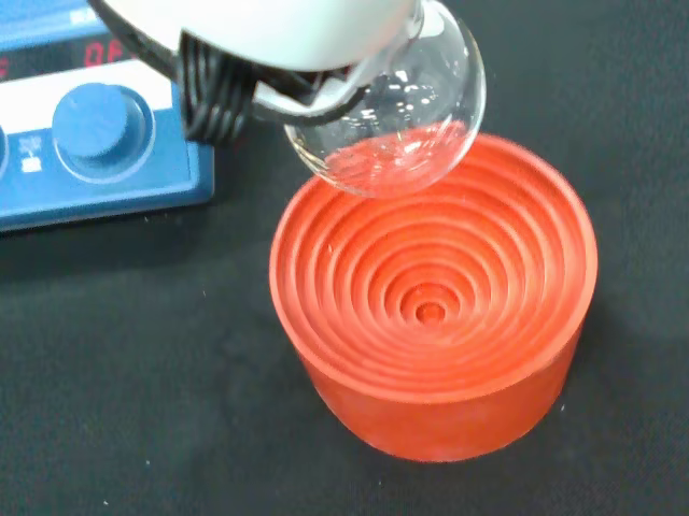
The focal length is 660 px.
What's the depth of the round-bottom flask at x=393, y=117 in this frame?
Around 6.4 in.
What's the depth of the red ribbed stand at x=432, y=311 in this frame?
Around 8.8 in.
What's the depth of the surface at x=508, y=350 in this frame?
Around 7.2 in.
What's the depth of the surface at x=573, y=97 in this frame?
Around 11.2 in.
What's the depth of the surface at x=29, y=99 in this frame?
Around 10.7 in.
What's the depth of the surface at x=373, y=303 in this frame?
Around 8.5 in.
